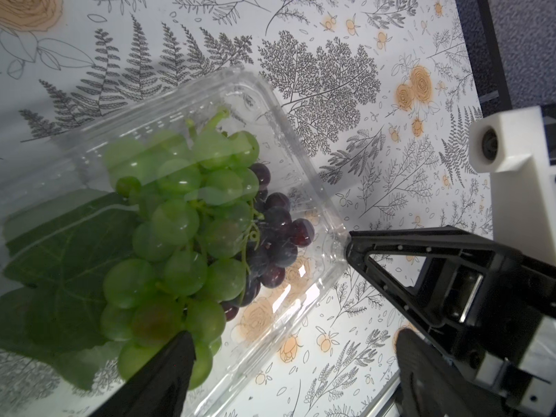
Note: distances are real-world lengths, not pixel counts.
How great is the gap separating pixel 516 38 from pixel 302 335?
0.51 metres

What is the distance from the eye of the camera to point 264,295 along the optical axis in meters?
0.19

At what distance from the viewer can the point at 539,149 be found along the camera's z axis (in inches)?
4.33

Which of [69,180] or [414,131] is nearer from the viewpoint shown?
[69,180]

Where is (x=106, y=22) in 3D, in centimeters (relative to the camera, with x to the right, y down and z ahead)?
(-10.9, -11.1, 15.6)

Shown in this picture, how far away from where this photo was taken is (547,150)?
0.11m

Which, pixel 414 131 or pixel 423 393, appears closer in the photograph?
pixel 423 393

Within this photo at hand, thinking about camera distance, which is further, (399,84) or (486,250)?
(399,84)

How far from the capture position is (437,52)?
0.31m

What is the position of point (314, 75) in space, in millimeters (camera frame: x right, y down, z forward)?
(36, -119, 221)

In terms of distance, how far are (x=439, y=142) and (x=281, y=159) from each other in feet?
0.78

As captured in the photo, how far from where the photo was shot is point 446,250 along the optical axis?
0.413 feet

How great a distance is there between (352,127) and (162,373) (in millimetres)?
236

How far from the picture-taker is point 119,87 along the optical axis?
15.7 cm

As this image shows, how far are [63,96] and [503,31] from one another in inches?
21.97

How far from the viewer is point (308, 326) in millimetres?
207

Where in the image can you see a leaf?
(63, 253)

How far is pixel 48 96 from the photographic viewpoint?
14.3 centimetres
